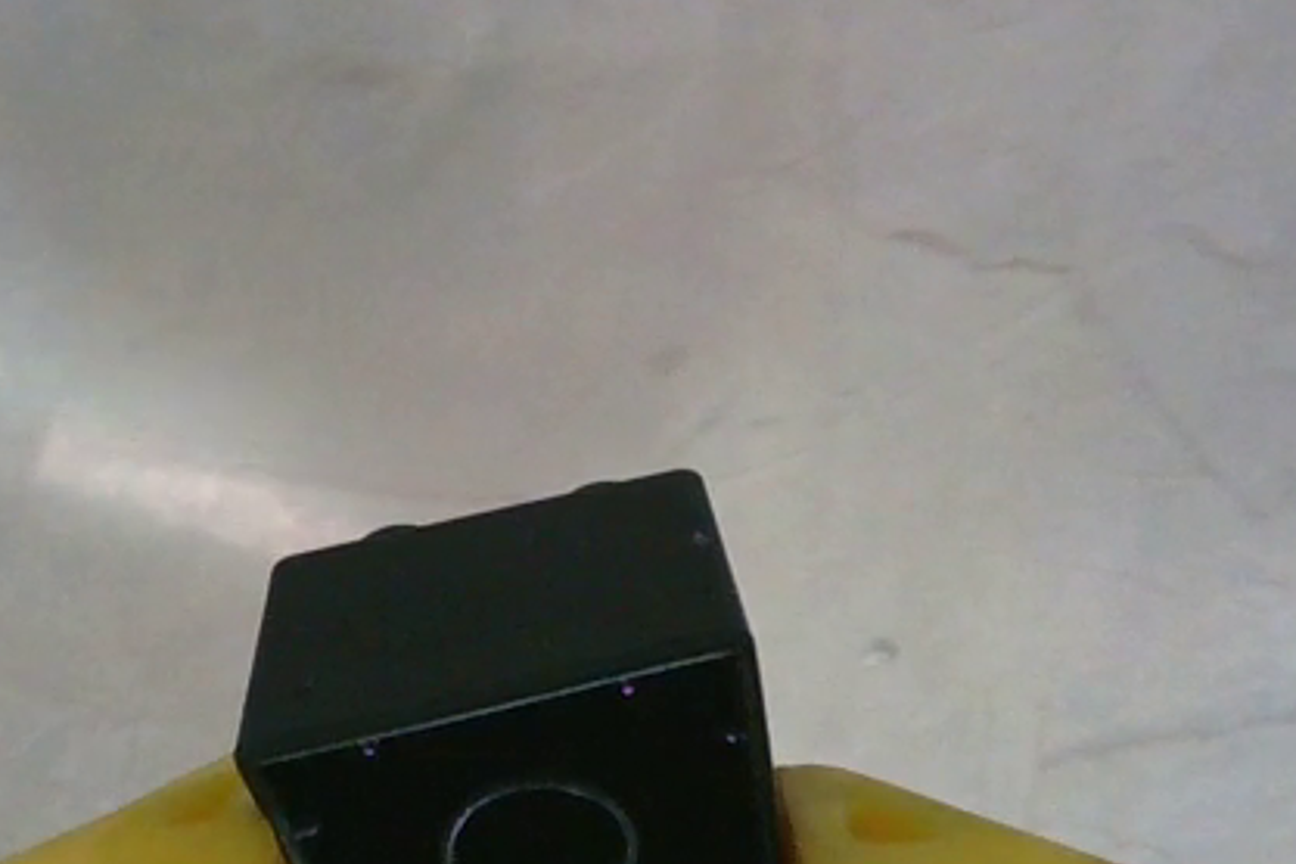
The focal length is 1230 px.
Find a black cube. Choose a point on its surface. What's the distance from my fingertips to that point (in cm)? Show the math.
Where the fingertips would meet: at (558, 829), depth: about 9.3 cm
Black cube: at (523, 797), depth: about 7.6 cm
Forward = object depth - fingertip depth = 7.6 - 9.3 = -1.7 cm
Right of the fingertips: about -0.2 cm
Down from the fingertips: about -0.8 cm
Distance = sqrt(forward^2 + right^2 + down^2) = sqrt((-1.7)^2 + (-0.2)^2 + (-0.8)^2) = 1.9 cm
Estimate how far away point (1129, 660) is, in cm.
19.0
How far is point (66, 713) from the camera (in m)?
0.150
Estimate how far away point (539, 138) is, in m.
0.135
